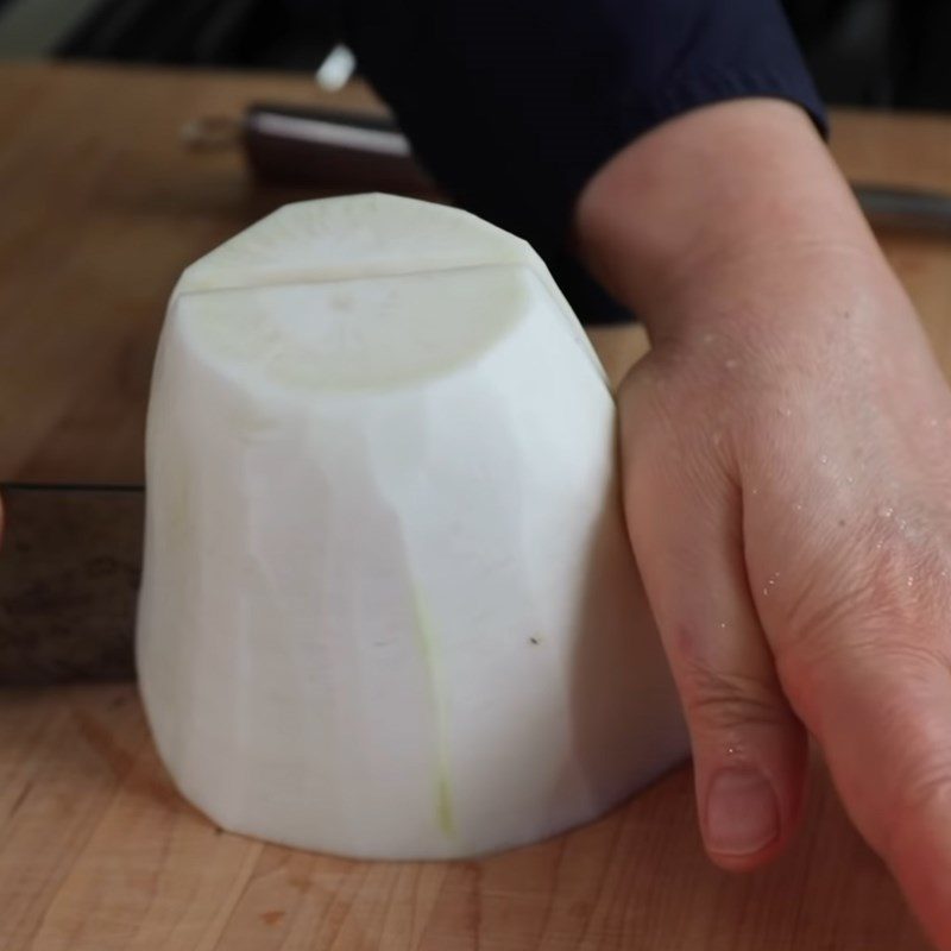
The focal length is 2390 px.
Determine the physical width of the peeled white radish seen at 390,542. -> 9.3 centimeters
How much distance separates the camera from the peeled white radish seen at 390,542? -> 44.4 centimeters
